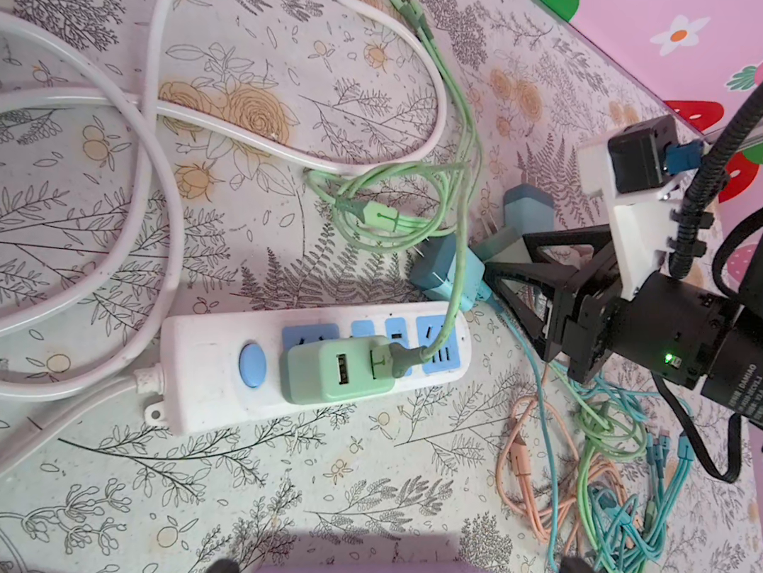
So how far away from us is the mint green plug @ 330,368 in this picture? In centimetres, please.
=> 20.6
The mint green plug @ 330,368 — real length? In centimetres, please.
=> 4.7
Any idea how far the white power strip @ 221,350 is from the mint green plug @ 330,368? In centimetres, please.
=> 5.6
